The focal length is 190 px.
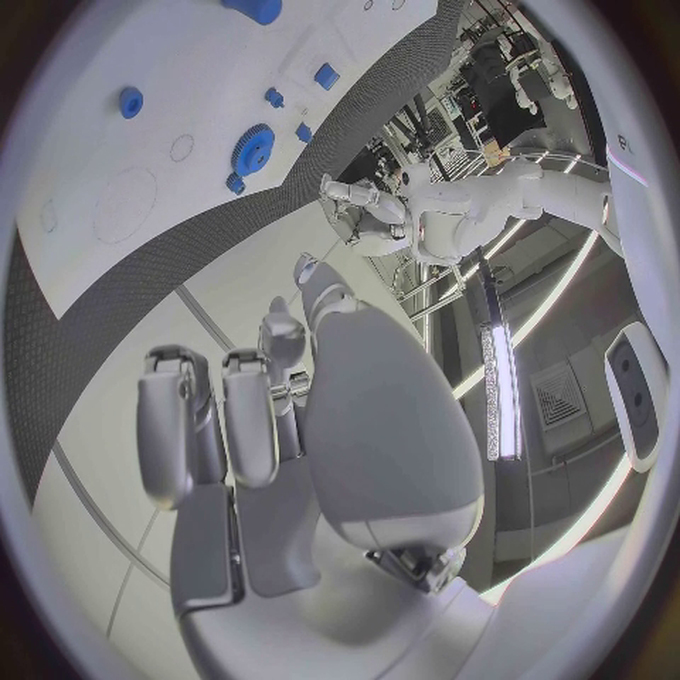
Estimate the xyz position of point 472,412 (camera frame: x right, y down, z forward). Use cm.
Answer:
(178.6, 74.7, 203.3)

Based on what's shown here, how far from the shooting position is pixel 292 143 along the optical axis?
251 millimetres

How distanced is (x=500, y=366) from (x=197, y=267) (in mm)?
878

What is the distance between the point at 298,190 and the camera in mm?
467

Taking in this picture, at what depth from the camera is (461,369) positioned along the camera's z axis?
2364mm

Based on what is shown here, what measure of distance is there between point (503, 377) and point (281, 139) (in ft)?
2.549

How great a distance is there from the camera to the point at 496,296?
55.2 centimetres

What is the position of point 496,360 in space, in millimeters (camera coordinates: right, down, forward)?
(559, 54, 519)

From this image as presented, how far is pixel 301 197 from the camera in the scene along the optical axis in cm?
53.5

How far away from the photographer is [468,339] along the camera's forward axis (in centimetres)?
241.8

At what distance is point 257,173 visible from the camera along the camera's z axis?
0.247 m

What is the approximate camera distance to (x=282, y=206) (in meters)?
0.470

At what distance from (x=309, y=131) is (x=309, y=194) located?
380 millimetres

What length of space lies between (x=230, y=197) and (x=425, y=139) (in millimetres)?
780

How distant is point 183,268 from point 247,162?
190mm

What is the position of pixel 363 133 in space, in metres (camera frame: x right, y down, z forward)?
(0.086, -0.491, 0.436)

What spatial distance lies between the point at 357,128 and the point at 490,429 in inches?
31.61

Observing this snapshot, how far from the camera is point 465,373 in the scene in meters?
2.295
